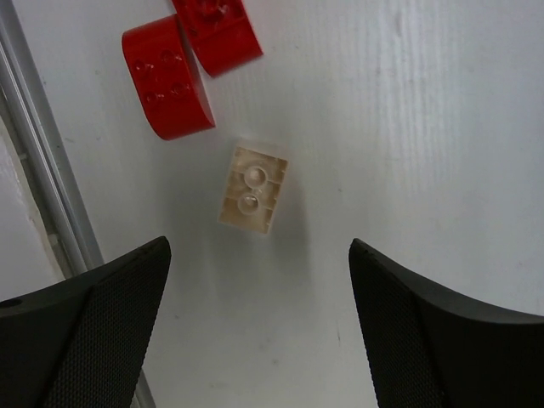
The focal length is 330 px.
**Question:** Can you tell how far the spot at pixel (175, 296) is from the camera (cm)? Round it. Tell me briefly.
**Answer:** 24 centimetres from the camera.

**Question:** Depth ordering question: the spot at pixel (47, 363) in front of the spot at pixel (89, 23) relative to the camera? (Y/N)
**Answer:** Y

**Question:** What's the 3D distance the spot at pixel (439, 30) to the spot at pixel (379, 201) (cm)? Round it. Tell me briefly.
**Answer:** ~10 centimetres

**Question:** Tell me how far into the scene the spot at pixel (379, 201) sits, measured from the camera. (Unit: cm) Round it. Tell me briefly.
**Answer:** Close to 21 centimetres.

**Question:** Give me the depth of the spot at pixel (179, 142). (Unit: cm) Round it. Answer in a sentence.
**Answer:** It's roughly 20 centimetres from the lens.

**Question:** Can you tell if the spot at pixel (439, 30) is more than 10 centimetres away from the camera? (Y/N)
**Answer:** Y

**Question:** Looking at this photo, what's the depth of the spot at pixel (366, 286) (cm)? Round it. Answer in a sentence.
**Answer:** The camera is 12 centimetres from the spot at pixel (366, 286).

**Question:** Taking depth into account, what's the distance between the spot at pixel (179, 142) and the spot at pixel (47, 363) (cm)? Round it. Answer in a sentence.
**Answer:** It's about 15 centimetres.

